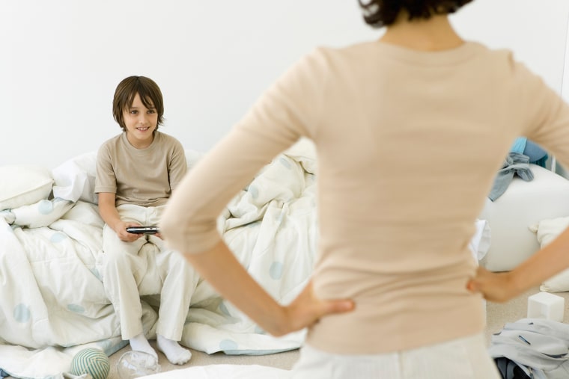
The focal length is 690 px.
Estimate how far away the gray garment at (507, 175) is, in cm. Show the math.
Edges: (520, 153), (493, 201)
Real size ≈ 26.7 cm
Size in the image = √((520 - 493)² + (201 - 153)²) = 55 px
Depth = focal length × real size / size in the image = 690 × 26.7 / 55 = 335.0 cm
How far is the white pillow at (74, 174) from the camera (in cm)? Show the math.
Edges: (94, 151), (94, 204)
Real size ≈ 23.6 cm
Size in the image = 204 - 151 = 53 px
Depth = focal length × real size / size in the image = 690 × 23.6 / 53 = 307.2 cm
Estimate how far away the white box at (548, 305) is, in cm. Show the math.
Edges: (527, 306), (564, 306)
Real size ≈ 14.0 cm
Size in the image = 564 - 527 = 37 px
Depth = focal length × real size / size in the image = 690 × 14.0 / 37 = 261.1 cm
